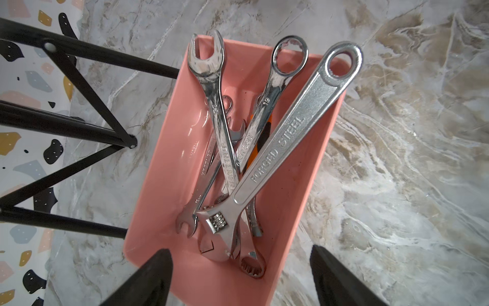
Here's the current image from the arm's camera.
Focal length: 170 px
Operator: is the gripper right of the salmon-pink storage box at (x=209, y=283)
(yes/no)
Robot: Yes
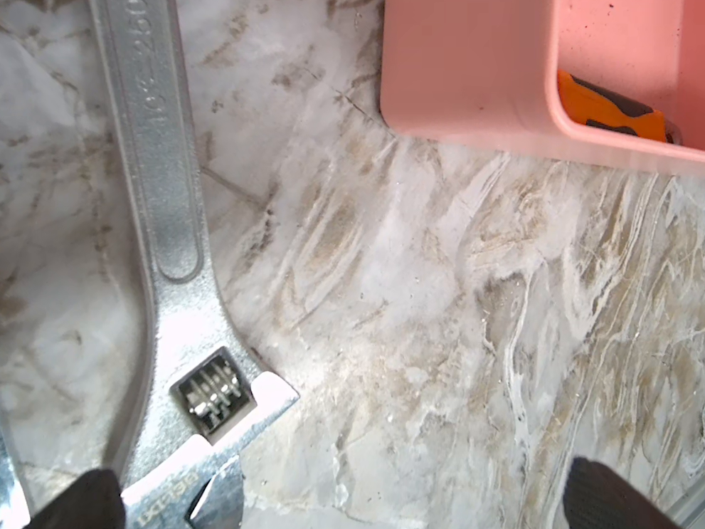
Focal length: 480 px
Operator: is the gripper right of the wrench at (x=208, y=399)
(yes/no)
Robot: Yes
